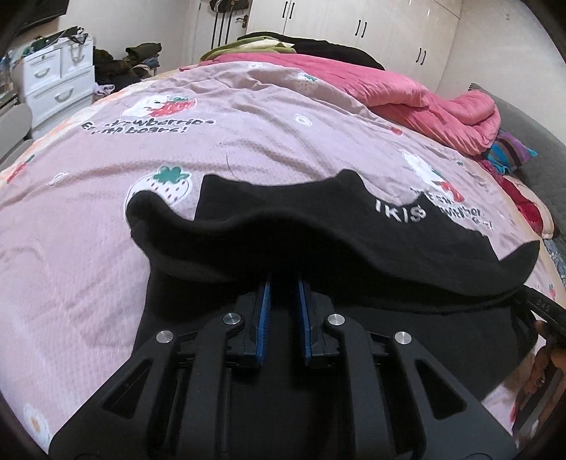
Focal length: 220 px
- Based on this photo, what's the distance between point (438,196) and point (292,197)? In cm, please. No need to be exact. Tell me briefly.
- I'd say 29cm.
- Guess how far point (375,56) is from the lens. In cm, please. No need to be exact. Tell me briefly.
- Point (375,56) sits about 176cm away.
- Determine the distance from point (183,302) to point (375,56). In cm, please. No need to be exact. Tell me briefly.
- I'd say 279cm.
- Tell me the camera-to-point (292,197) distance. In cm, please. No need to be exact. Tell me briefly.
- Close to 20cm.
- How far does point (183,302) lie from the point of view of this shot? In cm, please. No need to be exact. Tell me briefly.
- The depth is 11cm.
